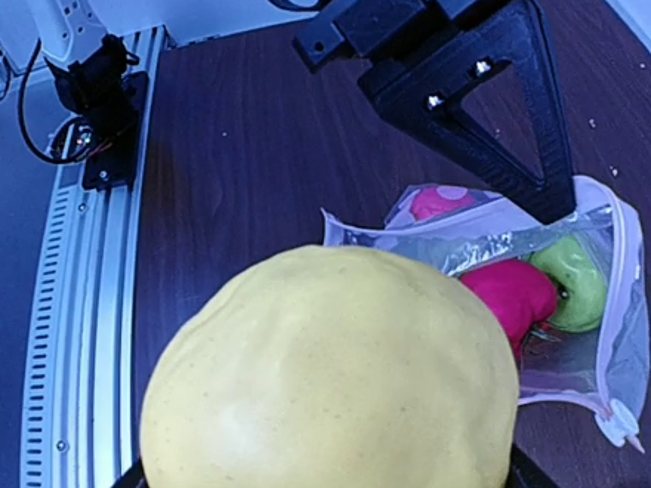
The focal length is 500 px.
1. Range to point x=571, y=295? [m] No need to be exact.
approximately 0.33 metres
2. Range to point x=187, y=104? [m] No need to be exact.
approximately 0.61 metres
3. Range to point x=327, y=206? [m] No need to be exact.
approximately 0.51 metres
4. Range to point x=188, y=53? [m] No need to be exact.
approximately 0.67 metres
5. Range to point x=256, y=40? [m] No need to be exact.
approximately 0.66 metres
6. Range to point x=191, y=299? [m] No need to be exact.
approximately 0.47 metres
